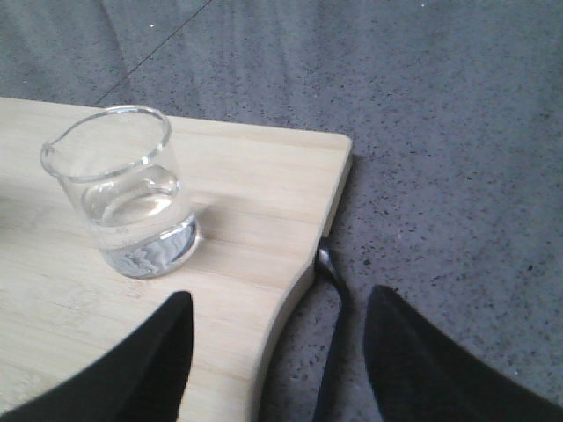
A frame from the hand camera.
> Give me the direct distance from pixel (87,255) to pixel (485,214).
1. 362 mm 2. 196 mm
2
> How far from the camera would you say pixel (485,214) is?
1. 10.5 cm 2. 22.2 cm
2
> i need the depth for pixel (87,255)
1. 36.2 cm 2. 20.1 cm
2
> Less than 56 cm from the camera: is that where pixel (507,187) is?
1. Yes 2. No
1
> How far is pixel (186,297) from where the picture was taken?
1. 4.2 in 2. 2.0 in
1
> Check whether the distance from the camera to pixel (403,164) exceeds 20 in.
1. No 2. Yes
1
